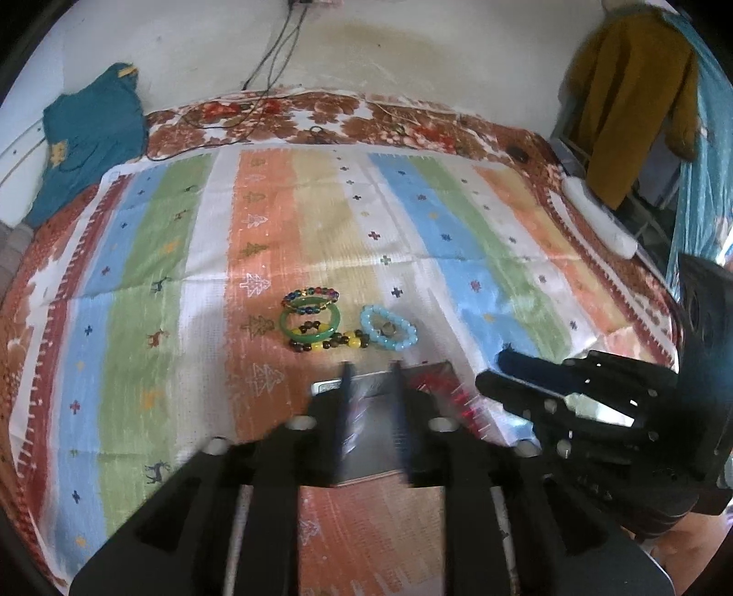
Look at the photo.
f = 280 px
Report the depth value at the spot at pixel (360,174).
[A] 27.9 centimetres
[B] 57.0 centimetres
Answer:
[B] 57.0 centimetres
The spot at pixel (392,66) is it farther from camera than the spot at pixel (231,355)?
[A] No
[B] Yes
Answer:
[B] Yes
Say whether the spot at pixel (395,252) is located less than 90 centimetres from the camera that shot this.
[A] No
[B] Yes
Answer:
[B] Yes
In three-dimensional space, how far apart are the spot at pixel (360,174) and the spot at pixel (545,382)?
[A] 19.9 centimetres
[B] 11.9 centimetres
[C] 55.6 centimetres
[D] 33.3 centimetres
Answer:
[C] 55.6 centimetres
